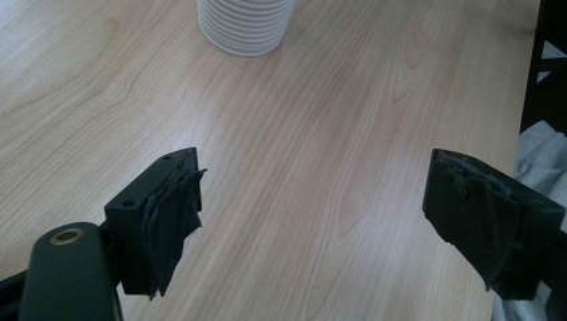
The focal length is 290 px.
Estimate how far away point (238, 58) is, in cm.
23.0
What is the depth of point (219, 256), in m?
0.18
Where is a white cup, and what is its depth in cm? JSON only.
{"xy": [242, 24], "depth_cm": 20.1}
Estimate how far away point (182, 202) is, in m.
0.08
